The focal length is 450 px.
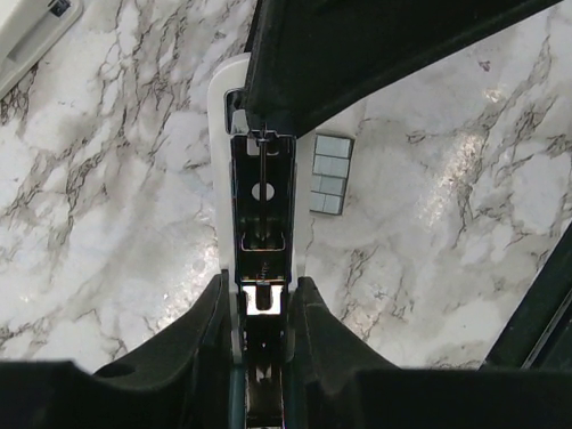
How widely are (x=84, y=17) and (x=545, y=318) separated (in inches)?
15.03

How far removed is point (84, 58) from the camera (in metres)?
0.309

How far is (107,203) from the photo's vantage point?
1.009ft

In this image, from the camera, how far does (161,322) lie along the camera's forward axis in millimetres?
306

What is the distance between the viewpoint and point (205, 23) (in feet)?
1.016

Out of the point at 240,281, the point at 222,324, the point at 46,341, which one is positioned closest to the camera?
the point at 222,324

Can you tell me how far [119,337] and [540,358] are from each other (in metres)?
0.295

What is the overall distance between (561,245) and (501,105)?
0.106 m

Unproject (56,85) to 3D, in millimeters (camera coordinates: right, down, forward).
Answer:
(-158, -89, 309)

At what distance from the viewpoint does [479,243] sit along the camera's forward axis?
307mm

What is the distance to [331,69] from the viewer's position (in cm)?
10.8

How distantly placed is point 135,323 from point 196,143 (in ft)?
0.432

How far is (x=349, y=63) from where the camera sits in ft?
0.351

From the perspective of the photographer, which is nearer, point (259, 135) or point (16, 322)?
point (259, 135)

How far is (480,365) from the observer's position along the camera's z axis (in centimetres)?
30.6

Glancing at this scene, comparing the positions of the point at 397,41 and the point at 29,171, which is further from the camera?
the point at 29,171

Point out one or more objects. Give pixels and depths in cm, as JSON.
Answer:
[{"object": "stapler", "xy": [260, 197], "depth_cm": 12.1}]

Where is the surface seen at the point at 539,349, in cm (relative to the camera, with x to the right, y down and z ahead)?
(17.8, 9.5, 30.7)
